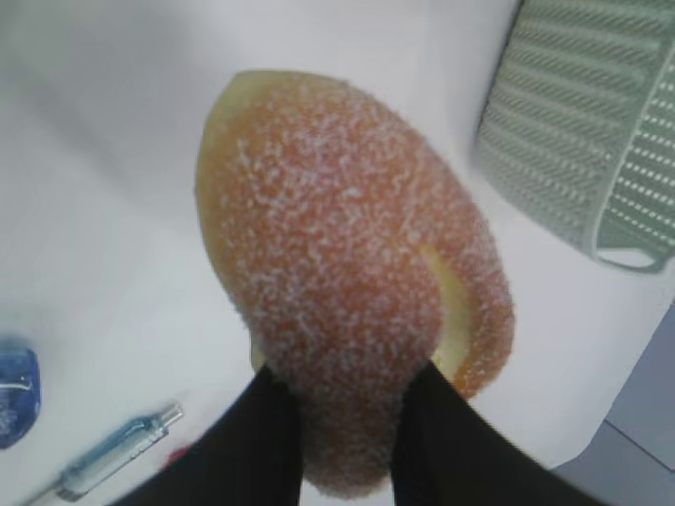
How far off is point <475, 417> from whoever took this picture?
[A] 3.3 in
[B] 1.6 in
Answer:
A
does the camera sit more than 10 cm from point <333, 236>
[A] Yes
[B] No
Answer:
B
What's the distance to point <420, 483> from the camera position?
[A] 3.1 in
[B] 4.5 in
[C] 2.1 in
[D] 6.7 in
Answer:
A
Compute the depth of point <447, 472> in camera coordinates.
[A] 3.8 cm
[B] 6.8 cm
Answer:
B
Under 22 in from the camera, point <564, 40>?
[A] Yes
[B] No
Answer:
A
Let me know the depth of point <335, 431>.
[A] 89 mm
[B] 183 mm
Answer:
A
